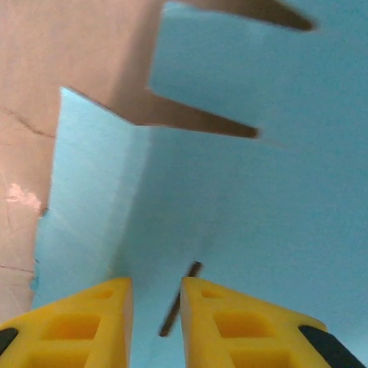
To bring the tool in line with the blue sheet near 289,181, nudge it right.
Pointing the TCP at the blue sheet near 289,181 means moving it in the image up.
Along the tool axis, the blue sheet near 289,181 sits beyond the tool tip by 3.8 cm.
